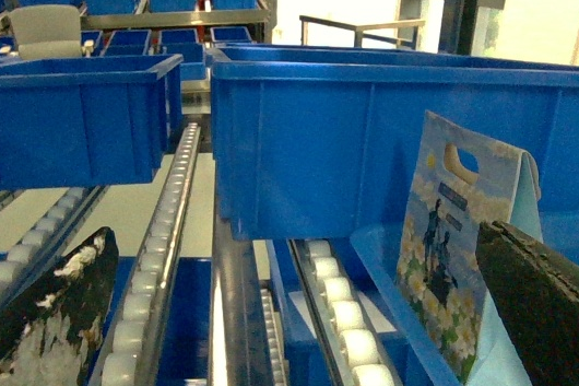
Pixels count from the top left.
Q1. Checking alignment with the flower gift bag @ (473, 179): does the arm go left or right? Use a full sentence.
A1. To center on the flower gift bag @ (473, 179), the arm must translate right.

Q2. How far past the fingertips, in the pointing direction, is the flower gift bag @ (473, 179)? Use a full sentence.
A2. Looking down the gripper's axis, the fingertips are behind the flower gift bag @ (473, 179) by 6.2 inches.

